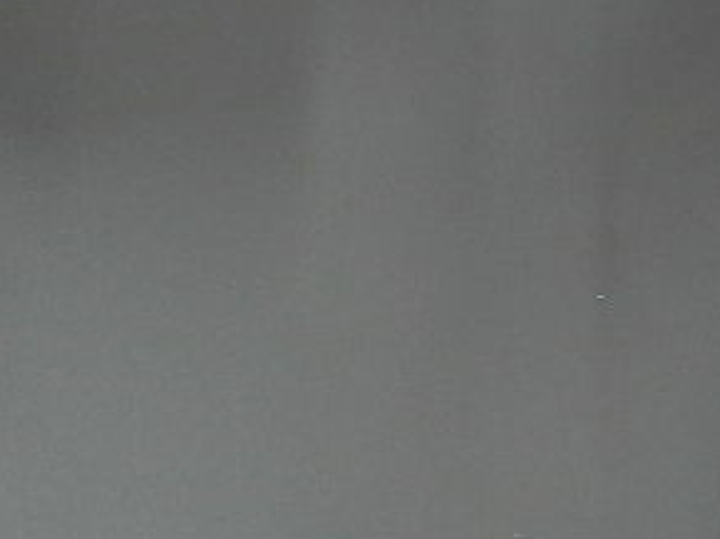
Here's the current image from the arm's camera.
### What is the depth value of pixel (21, 232)?
roughly 35.0 cm

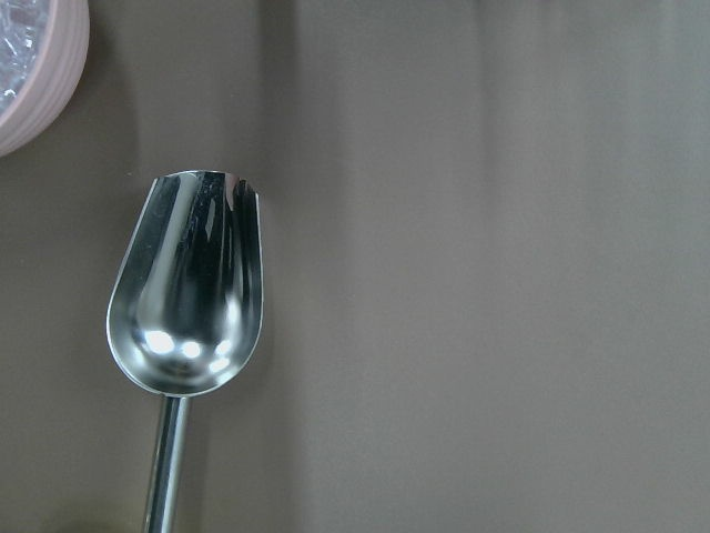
### What is the depth value of pixel (310, 343)?
roughly 36.1 cm

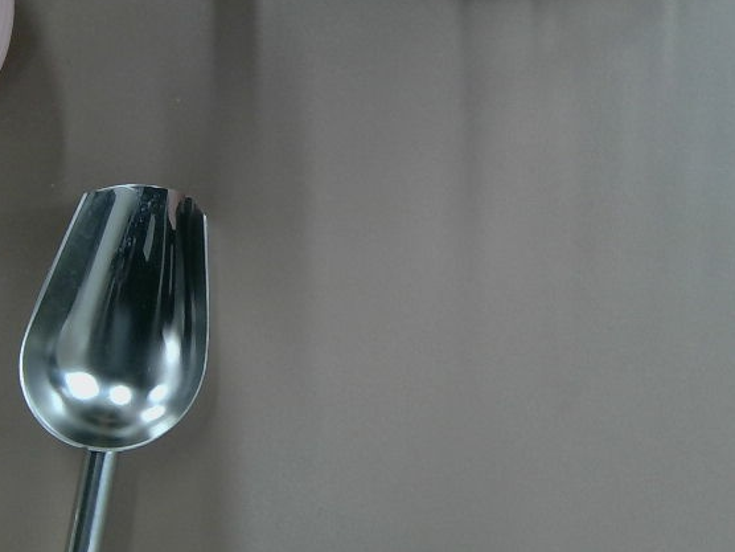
### What is the depth value of pixel (65, 399)?
roughly 31.7 cm

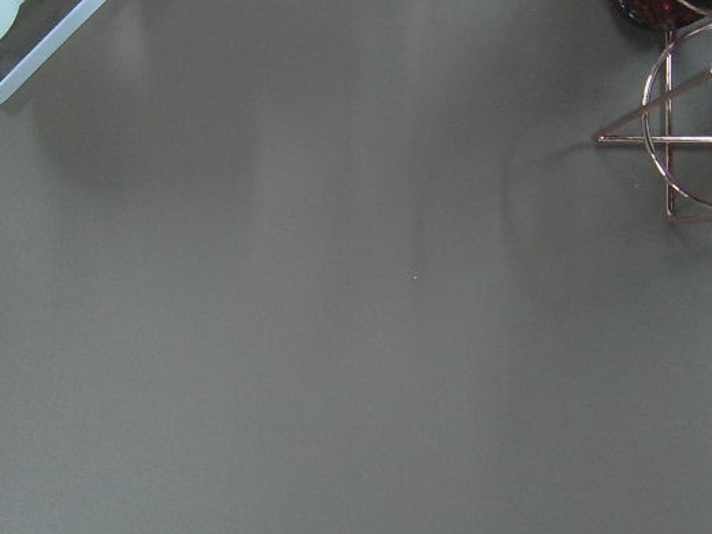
### What is the depth value of pixel (440, 337)?
roughly 34.8 cm

